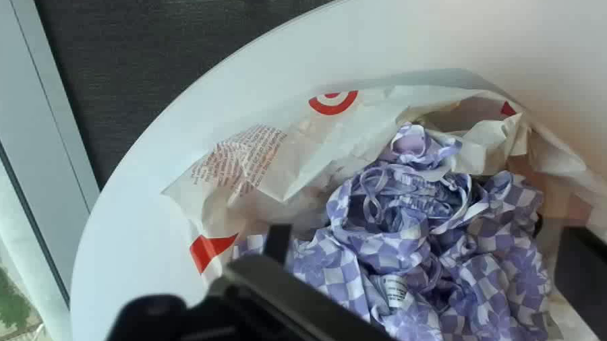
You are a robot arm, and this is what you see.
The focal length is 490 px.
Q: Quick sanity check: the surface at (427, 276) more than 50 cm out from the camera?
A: nope
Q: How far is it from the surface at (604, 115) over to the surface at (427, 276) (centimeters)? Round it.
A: 21
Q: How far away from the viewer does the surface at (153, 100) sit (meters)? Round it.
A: 1.54
